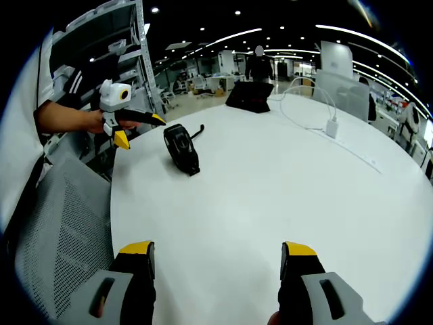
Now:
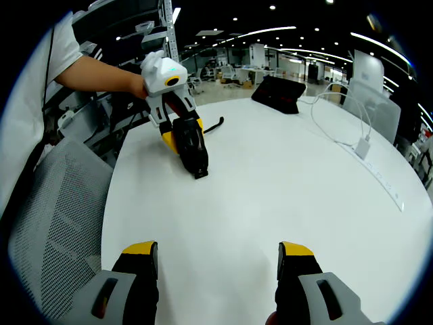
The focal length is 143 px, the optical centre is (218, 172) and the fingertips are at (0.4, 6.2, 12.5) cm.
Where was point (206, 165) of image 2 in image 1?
[198, 164]
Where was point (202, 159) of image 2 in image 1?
[193, 158]
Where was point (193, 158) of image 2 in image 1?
[186, 159]
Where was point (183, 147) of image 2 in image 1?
[176, 150]
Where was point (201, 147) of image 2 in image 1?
[191, 149]
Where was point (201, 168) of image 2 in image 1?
[194, 166]
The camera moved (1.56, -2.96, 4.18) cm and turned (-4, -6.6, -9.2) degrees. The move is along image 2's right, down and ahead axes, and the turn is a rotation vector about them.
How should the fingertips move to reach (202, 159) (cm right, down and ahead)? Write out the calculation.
In image 1: (193, 158)
Lens distortion: small
Corrected for the turn = (193, 158) rotated by (4, 6.6, 9.2) degrees = (213, 146)
Parallax in y = 146 − 159 = -13 px
Pixels from centre = 146 − 172 = -26 px
Depth = (focal length × move down − pixels from centre × move ahead) ÷ parallax = (143 × (-2.96) − (-26) × 4.18) ÷ (-13) = (-423.28 − (-108.68)) ÷ (-13) = -314.6 ÷ (-13) = 24.2 cm
Right of the camera = (x − centre x) × depth ÷ focal length = (202 − 218) × 24.2 ÷ 143 = -2.7 cm
Down from the camera = (y − centre y) × depth ÷ focal length = (159 − 172) × 24.2 ÷ 143 = -2.2 cm
Offset = (right, down, depth) − fingertips = (-2.7, -2.2, 24.2) − (0.4, 6.2, 12.5) = (-3.1, -8.4, 11.7) cm
Would the fingertips close on that exact spot? no
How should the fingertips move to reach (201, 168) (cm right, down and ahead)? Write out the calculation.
In image 1: (194, 166)
Lens distortion: small
Corrected for the turn = (194, 166) rotated by (4, 6.6, 9.2) degrees = (213, 154)
Parallax in y = 154 − 168 = -14 px
Pixels from centre = 154 − 172 = -18 px
Depth = (focal length × move down − pixels from centre × move ahead) ÷ parallax = (143 × (-2.96) − (-18) × 4.18) ÷ (-14) = (-423.28 − (-75.24)) ÷ (-14) = -348.04 ÷ (-14) = 24.9 cm
Right of the camera = (x − centre x) × depth ÷ focal length = (201 − 218) × 24.9 ÷ 143 = -3.0 cm
Down from the camera = (y − centre y) × depth ÷ focal length = (168 − 172) × 24.9 ÷ 143 = -0.7 cm
Offset = (right, down, depth) − fingertips = (-3.0, -0.7, 24.9) − (0.4, 6.2, 12.5) = (-3.4, -6.9, 12.4) cm
Would the fingertips close on that exact spot? no
